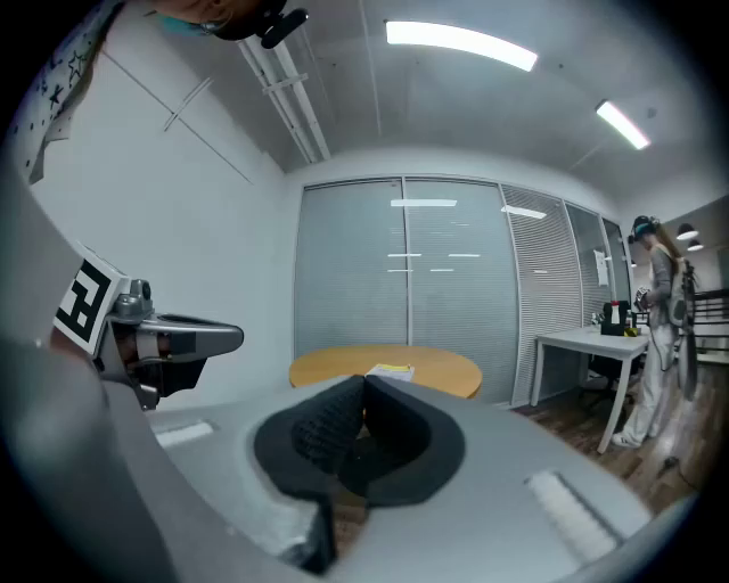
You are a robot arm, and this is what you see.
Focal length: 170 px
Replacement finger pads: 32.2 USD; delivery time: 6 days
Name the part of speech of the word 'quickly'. The word 'quickly' is an adverb.
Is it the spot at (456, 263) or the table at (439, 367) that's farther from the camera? the spot at (456, 263)
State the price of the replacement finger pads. 32.2 USD
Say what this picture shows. A wide-angle view from a gripper shows an office-like room with glass partitions, a round-edged wooden table and a person standing by a white desk.
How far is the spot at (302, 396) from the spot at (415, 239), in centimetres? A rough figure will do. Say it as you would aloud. one hundred sixty-one centimetres
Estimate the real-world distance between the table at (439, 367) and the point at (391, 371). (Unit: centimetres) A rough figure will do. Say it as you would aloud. twenty-seven centimetres
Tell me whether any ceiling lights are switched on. Yes, they are on.
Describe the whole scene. A gripper with dark jaws fills the bottom of a fisheye view, with another gripper-like device bearing a black-and-white marker on the left. Beyond it are a wooden table with papers on it and a row of glass partitions with blinds. On the right, a person wearing headgear stands next to a white desk, and part of another person's head shows at the top.
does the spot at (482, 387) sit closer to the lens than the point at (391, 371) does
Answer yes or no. no
